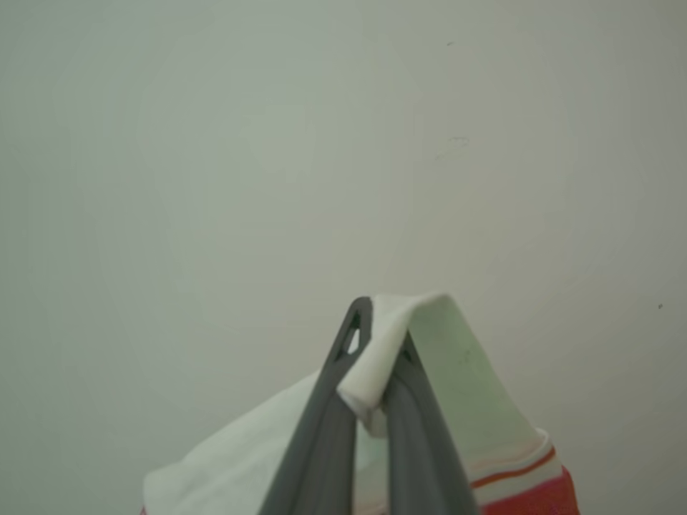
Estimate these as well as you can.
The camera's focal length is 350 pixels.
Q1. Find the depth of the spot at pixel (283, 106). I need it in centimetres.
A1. Close to 39.9 centimetres.

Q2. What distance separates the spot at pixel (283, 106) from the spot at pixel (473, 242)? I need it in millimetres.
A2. They're about 259 millimetres apart.

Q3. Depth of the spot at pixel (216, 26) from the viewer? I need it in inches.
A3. I'd say 15.9 inches.

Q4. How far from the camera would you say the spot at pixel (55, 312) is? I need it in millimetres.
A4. It's 461 millimetres away.

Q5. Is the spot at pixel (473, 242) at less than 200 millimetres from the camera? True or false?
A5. False

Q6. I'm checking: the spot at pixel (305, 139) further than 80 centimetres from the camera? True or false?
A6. False

